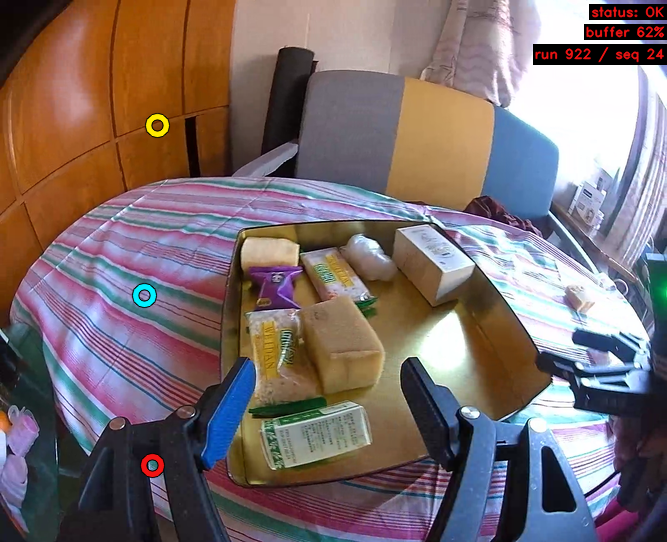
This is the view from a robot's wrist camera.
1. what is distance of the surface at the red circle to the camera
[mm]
~136 millimetres
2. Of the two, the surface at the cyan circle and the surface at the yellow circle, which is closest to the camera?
the surface at the cyan circle
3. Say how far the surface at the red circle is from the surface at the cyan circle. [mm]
~214 millimetres
